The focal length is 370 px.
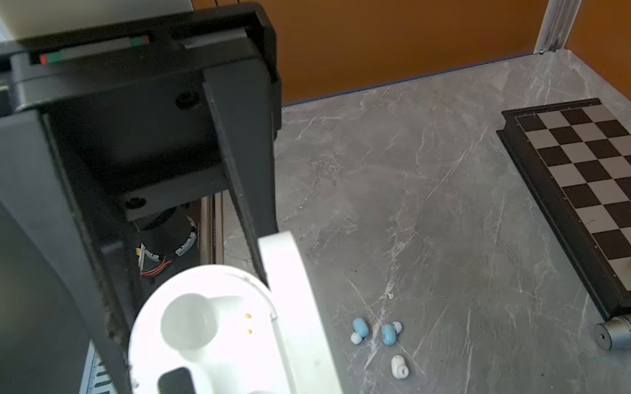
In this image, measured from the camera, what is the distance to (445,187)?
0.535m

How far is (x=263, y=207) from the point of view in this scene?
11.6 cm

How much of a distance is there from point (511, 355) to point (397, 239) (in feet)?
0.601

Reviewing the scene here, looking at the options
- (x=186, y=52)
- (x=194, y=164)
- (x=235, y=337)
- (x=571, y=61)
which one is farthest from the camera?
(x=571, y=61)

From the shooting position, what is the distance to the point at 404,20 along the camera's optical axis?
2.277ft

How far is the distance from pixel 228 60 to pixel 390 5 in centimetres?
64.0

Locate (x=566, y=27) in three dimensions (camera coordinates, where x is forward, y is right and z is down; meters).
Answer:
(0.734, 0.519, -0.327)

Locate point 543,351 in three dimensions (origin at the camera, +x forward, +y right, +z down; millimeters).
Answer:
(373, 242, 154)

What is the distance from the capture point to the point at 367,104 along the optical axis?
2.233 ft

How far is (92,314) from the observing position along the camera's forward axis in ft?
0.342

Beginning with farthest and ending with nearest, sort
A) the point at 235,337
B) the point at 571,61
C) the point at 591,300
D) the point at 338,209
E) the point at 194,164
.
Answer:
the point at 571,61, the point at 338,209, the point at 591,300, the point at 194,164, the point at 235,337

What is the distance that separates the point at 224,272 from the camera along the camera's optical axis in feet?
0.341

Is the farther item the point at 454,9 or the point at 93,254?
the point at 454,9

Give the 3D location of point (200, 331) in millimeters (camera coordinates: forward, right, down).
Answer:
(101, -29, 33)

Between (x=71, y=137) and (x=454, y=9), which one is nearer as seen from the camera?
(x=71, y=137)

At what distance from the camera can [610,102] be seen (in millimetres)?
606

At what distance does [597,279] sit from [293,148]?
0.455m

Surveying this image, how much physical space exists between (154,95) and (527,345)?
41.9 centimetres

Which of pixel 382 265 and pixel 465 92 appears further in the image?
pixel 465 92

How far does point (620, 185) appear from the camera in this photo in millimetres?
448

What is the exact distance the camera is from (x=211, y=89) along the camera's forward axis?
11.9cm

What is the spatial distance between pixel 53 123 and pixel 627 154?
2.041 feet
